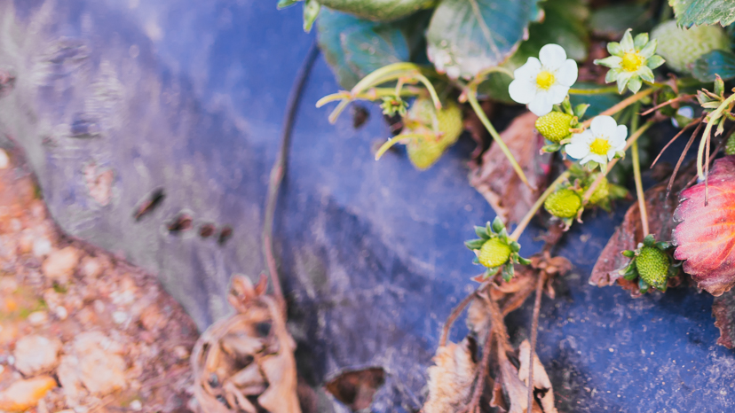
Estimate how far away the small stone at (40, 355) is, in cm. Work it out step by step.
Edge pixels: (14, 349), (60, 349)
Actual size: about 2.2 cm
Size in pixels = 60 - 14 = 46 px
Focal length: about 1830 px
Distance from the camera = focal length * actual size / size in pixels = 1830 * 2.2 / 46 = 87.5 cm
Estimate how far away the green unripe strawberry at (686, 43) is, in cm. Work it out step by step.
Edge pixels: (651, 37), (729, 37)
Actual size: about 3.3 cm
Size in pixels = 729 - 651 = 78 px
Distance from the camera = focal length * actual size / size in pixels = 1830 * 3.3 / 78 = 77.4 cm
